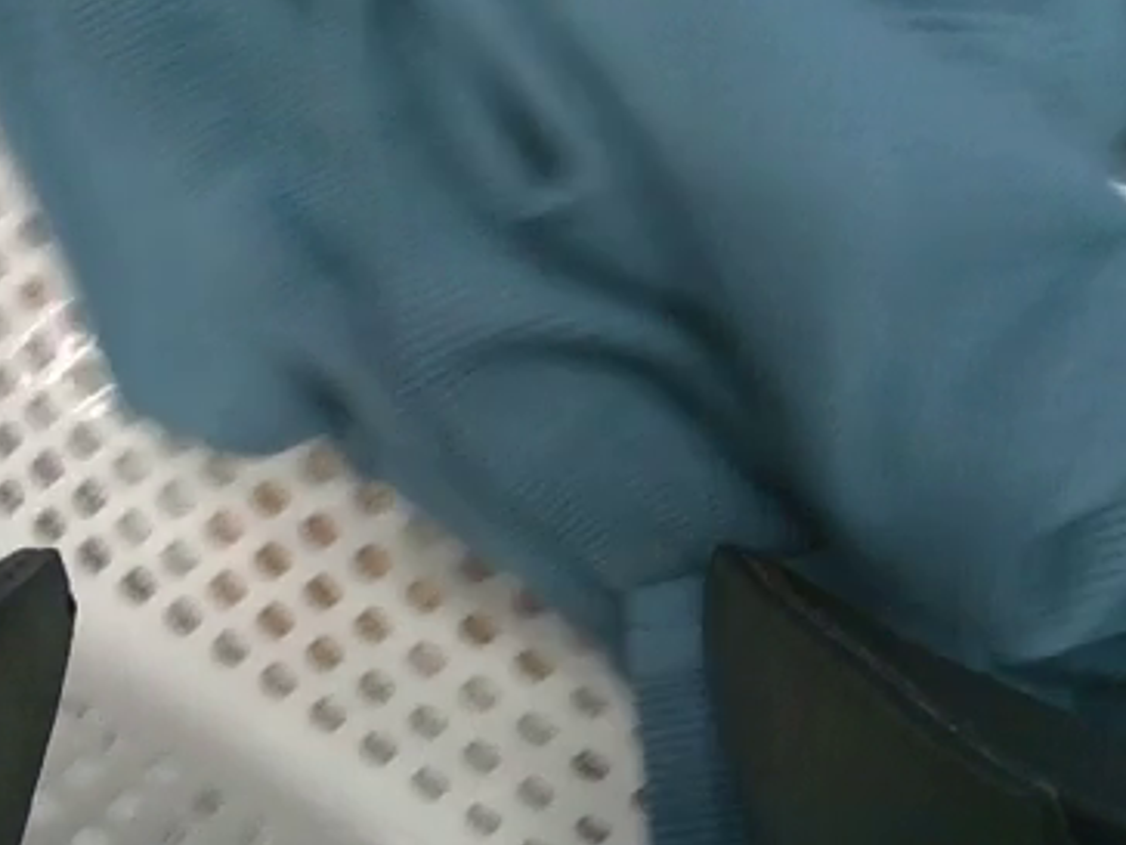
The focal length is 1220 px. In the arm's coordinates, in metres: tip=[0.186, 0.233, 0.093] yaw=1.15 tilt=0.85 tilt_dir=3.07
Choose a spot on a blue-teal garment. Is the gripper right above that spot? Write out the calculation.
Blue-teal garment: at (576, 91)
Spot straight below the gripper: (457, 541)
Offset right in the image: about 0.024 m
Offset up in the image: about 0.057 m
Image right, in the arm's axes = (cos(yaw), sin(yaw)) = (cos(1.15), sin(1.15)) = (0.408, 0.913)
Image up, in the arm's axes = (-sin(yaw), cos(yaw)) = (-0.913, 0.408)
Move = offset right * image right + offset up * image up = 0.024 * (0.408, 0.913) + 0.057 * (-0.913, 0.408) = (-0.042, 0.045) m
Target = tip + move = (0.186, 0.233) + (-0.042, 0.045) = (0.144, 0.278) m
Distance to move = sqrt((-0.042)^2 + 0.045^2) = 0.062 m
Lined up (within 0.02 m)? 0.062 >= 0.02, so no
